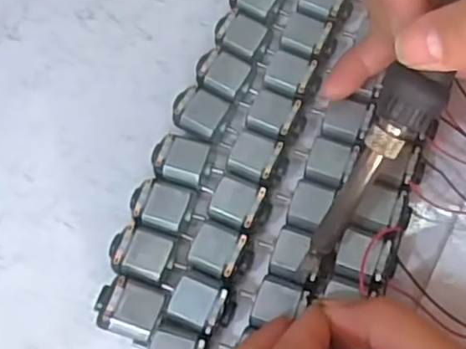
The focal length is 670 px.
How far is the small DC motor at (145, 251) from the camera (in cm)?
25.7
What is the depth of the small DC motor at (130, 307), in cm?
24.7
